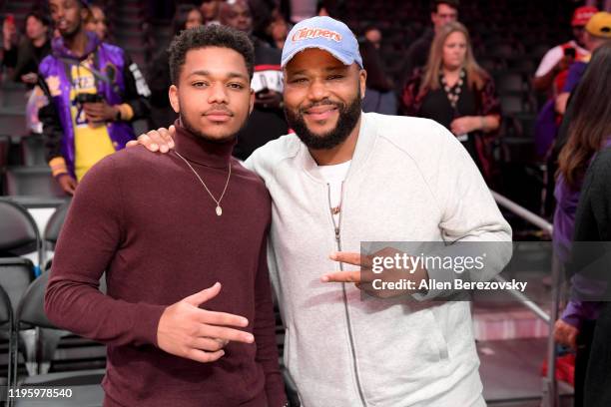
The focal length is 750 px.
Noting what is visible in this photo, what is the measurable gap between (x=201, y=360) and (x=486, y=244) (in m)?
0.73

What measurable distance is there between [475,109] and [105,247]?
309 cm

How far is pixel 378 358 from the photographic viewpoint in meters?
1.78

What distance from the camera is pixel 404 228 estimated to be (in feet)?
5.94

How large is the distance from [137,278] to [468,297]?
0.82 meters

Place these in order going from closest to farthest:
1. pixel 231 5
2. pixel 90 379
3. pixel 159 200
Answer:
pixel 159 200 < pixel 90 379 < pixel 231 5

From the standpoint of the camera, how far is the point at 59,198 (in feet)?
14.8

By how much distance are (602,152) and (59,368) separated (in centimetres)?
231

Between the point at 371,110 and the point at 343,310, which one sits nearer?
the point at 343,310

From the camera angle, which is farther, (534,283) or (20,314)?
(534,283)

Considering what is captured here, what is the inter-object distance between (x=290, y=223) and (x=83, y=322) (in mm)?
562

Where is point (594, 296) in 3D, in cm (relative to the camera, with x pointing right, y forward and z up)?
(87, 225, -28)

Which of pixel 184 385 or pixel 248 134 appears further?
pixel 248 134

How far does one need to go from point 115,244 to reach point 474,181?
87 cm

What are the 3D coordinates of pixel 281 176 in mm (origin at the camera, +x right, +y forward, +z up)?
(-63, 1933, 71)

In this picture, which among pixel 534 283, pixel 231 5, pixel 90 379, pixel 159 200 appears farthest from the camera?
pixel 534 283

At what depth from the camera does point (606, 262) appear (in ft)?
7.04

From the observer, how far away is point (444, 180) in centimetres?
182

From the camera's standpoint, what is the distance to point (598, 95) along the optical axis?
2.54 meters

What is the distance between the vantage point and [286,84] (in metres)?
1.89

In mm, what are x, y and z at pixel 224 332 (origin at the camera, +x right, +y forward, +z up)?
(-165, 1511, -262)

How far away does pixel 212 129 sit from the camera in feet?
5.74

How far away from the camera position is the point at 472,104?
4.27m
